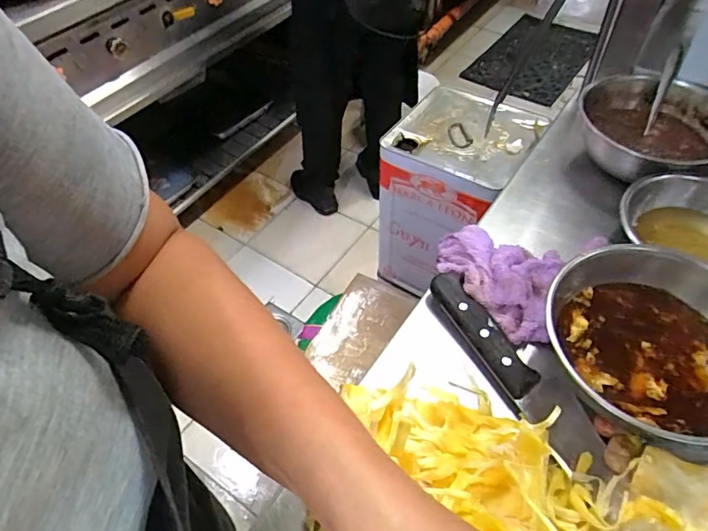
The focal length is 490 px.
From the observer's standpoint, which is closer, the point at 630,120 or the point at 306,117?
the point at 630,120

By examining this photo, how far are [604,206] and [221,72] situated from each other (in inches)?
62.44

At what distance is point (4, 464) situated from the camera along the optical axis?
0.511 ft

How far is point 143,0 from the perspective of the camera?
110.6cm

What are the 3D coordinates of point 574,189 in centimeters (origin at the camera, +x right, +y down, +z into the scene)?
(25.7, -8.9, 57.5)

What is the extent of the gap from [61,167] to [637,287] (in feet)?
1.474

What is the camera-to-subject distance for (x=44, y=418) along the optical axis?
6.62 inches

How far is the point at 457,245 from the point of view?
1.659 feet

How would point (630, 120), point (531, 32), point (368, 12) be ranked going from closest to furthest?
1. point (630, 120)
2. point (368, 12)
3. point (531, 32)

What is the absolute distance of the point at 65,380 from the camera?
0.179 meters

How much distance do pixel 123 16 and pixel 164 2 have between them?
102mm

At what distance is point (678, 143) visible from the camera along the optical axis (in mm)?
579

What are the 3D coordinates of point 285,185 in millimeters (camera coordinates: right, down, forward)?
(-249, -290, 1789)

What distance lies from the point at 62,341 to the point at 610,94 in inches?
26.45

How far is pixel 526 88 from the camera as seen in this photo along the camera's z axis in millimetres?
2096

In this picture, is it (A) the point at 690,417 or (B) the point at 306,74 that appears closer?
(A) the point at 690,417

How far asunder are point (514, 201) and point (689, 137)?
229mm

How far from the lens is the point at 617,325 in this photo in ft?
1.392

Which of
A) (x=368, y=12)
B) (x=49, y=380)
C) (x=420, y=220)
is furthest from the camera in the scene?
(x=368, y=12)

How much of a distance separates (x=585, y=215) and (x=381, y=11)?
845 millimetres

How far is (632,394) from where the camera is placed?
1.265 feet

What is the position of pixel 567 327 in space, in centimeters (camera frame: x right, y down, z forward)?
(18.5, 5.3, 42.7)

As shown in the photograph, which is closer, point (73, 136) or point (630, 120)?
point (73, 136)
